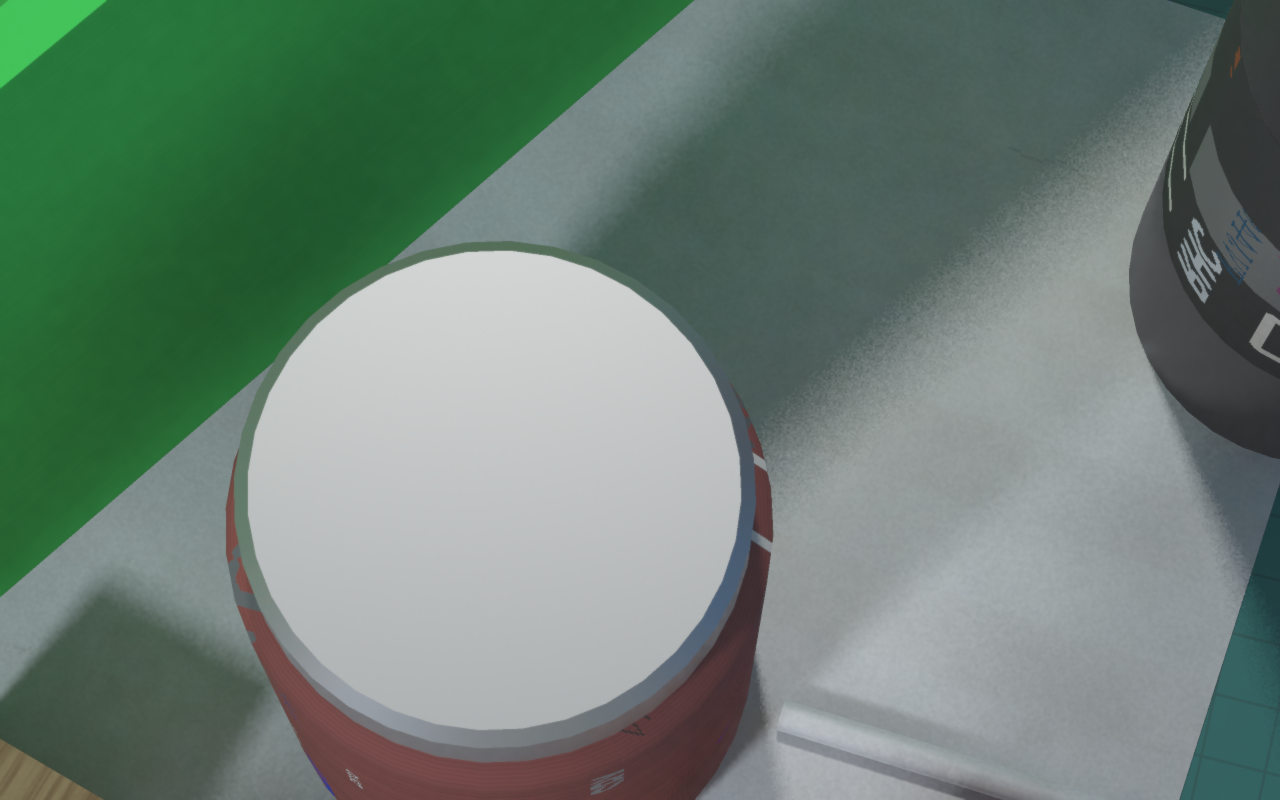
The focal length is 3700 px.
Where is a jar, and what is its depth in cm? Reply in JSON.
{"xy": [502, 534], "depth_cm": 48.2}
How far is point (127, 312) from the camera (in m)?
0.531
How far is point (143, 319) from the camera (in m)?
0.538
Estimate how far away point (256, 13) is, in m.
0.477
